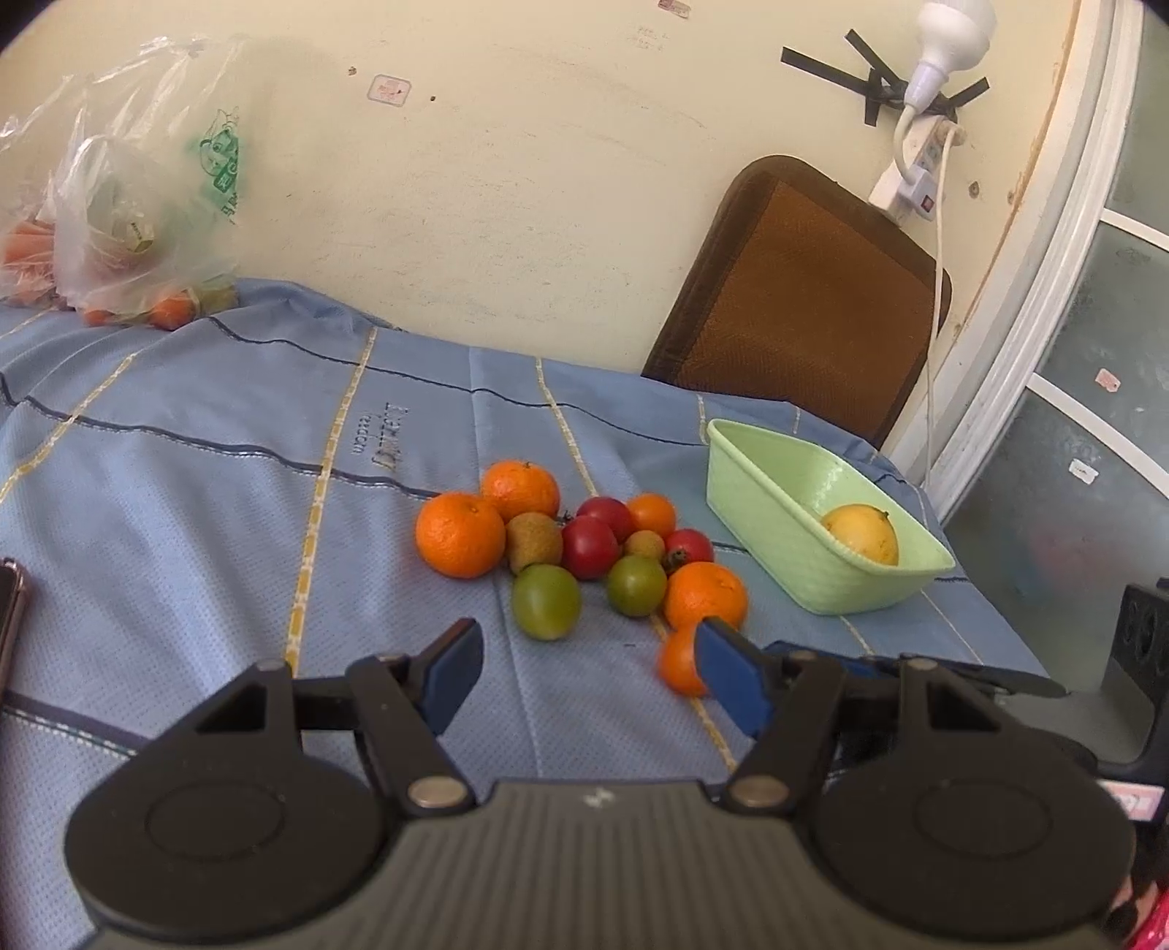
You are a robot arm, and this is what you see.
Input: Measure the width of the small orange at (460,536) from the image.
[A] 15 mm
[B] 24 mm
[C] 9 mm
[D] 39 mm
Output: D
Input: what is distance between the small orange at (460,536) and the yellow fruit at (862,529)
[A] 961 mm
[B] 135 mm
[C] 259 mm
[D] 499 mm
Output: C
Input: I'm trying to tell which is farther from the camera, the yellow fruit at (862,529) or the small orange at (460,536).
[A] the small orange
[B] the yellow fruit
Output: B
